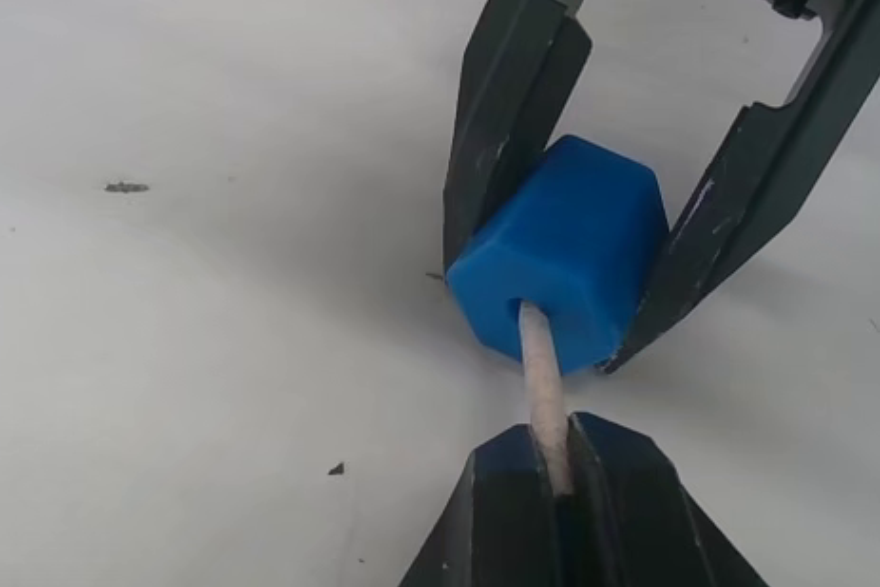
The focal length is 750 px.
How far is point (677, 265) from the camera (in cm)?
12.2
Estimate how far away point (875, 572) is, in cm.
13.3
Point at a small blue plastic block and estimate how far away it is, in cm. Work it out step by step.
Pixel: (569, 247)
Endpoints: (489, 221), (641, 290)
Size in pixels = sqrt((641 - 489)^2 + (290 - 221)^2) = 167 px
Real size: about 2.8 cm
Depth = focal length * real size / size in pixels = 750 * 2.8 / 167 = 12.6 cm
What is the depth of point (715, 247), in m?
0.120
